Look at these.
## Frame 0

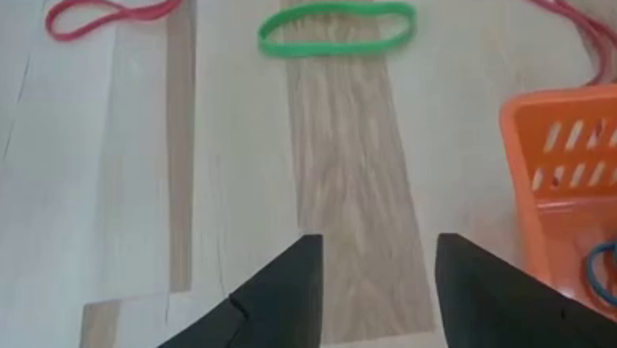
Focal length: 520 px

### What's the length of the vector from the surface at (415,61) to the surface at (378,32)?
2.4 cm.

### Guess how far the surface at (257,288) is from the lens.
7.9 cm.

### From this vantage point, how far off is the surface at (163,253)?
21.3 cm.

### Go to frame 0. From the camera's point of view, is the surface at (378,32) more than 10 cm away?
Yes.

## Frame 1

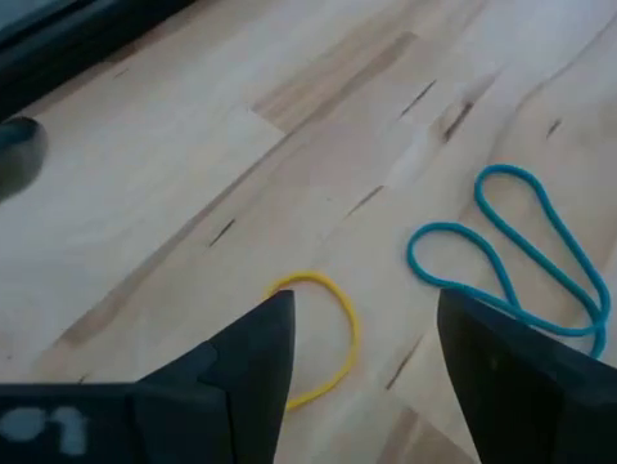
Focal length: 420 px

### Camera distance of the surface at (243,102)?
18.8 cm.

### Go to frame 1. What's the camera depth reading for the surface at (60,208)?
16.3 cm.

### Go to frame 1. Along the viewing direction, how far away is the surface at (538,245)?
15.4 cm.

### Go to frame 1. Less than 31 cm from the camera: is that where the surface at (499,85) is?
Yes.

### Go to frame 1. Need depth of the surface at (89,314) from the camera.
14.3 cm.

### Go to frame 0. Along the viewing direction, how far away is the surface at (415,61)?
23.3 cm.

